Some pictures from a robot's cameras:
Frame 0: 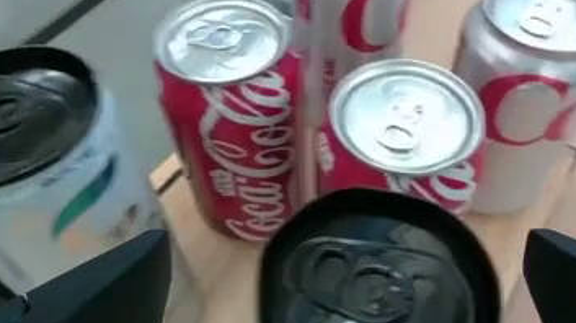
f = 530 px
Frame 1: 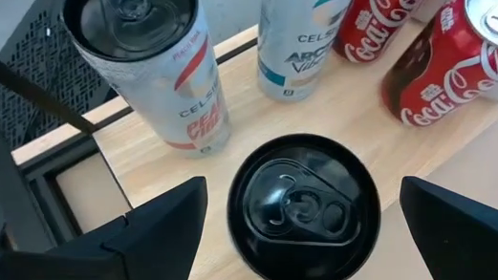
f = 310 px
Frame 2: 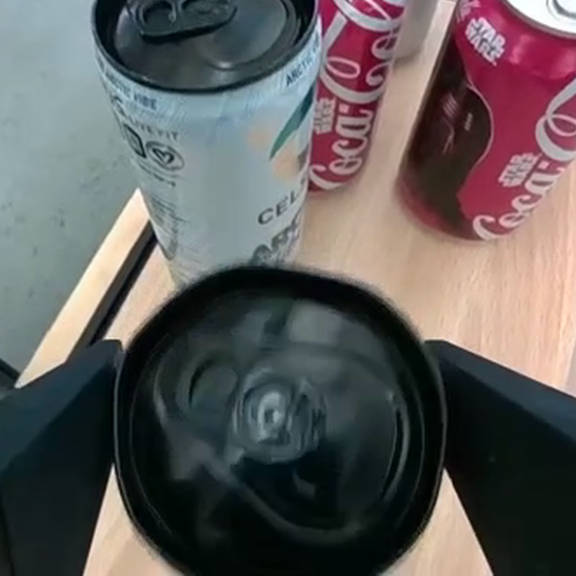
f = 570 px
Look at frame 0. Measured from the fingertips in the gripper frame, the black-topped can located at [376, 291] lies 0.7 cm to the right, 1.3 cm down and 0.6 cm forward.
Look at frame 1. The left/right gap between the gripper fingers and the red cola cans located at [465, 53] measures 11.0 cm to the right.
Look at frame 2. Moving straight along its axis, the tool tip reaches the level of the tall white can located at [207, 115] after 3.9 cm.
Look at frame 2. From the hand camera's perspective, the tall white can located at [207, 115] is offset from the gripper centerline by 4.4 cm up.
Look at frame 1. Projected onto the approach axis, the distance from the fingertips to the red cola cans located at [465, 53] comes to 10.7 cm.
